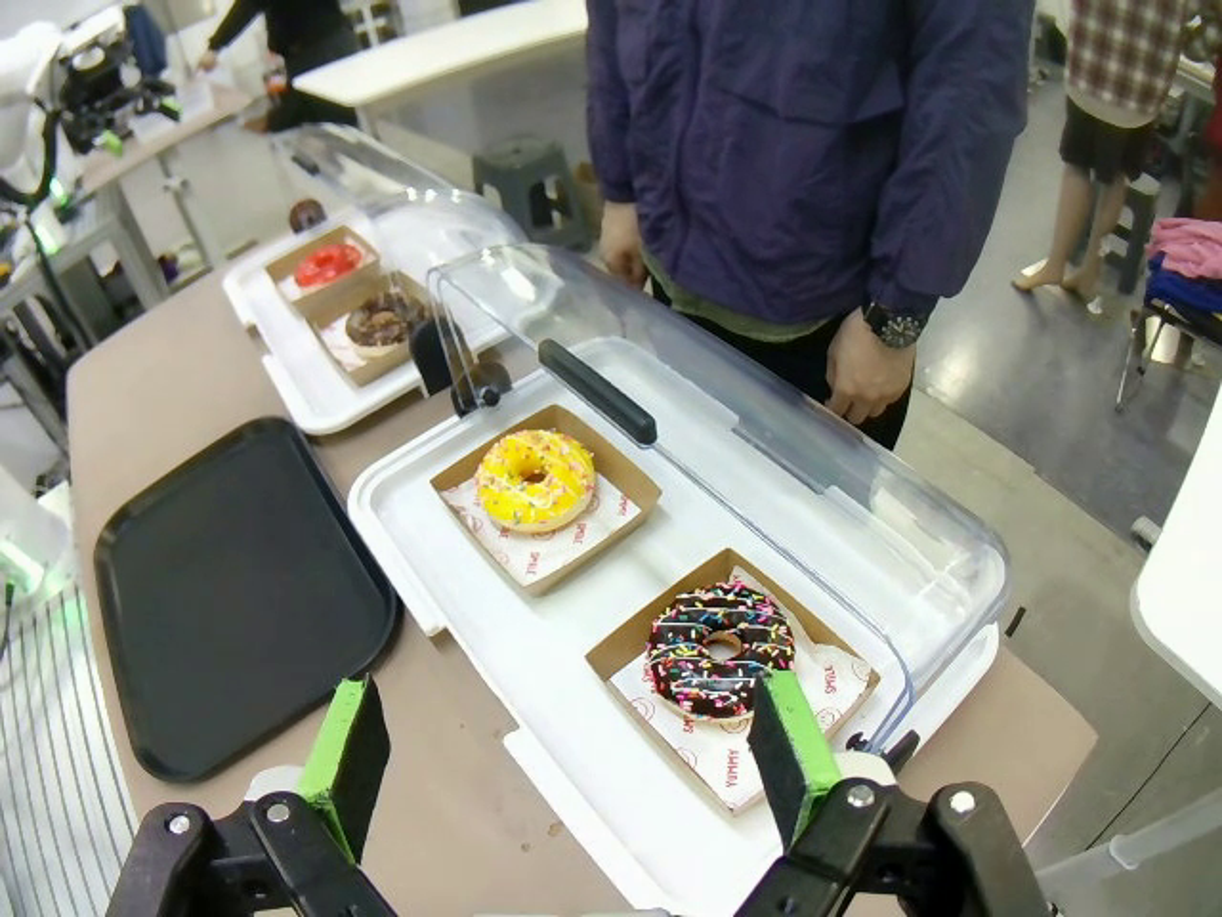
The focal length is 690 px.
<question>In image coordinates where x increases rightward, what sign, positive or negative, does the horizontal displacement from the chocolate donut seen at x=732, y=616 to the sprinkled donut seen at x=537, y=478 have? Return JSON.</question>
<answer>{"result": "negative"}</answer>
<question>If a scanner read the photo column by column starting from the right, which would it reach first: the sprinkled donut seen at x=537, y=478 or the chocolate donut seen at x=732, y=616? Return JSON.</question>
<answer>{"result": "the chocolate donut"}</answer>
